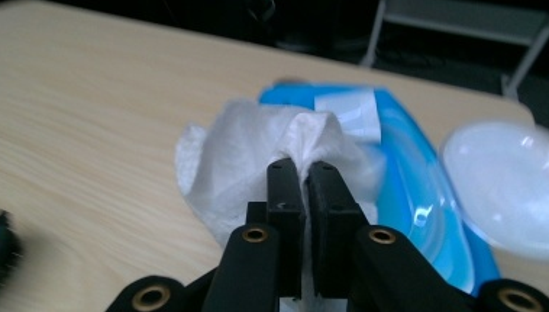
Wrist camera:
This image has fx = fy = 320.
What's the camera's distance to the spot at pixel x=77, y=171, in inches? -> I'd say 10.0 inches.
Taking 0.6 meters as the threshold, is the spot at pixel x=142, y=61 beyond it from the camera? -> No
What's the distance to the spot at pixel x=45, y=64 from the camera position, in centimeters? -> Maybe 38.4 centimeters.
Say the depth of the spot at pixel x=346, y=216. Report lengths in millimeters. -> It's 72 millimeters away.
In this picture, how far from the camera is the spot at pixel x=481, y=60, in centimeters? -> About 188.0 centimeters.
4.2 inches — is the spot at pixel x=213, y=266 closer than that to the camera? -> No
